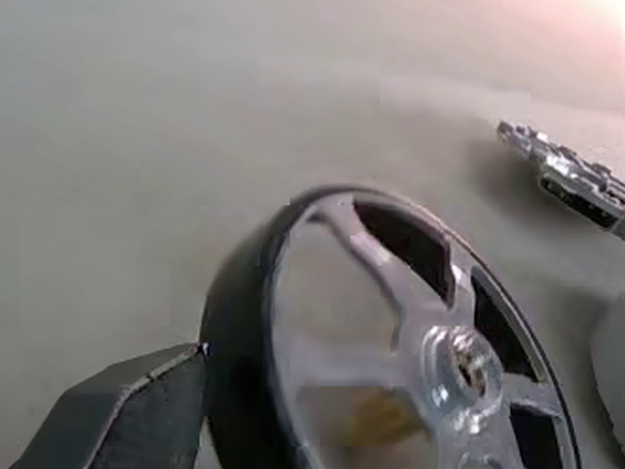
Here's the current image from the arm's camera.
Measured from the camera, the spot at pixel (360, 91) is 25.6 cm away.
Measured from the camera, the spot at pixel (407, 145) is 24.3 cm away.
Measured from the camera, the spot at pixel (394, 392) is 12.0 cm away.
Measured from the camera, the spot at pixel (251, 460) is 10.3 cm away.
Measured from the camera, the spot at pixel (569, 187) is 22.8 cm away.
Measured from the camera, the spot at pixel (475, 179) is 24.9 cm away.
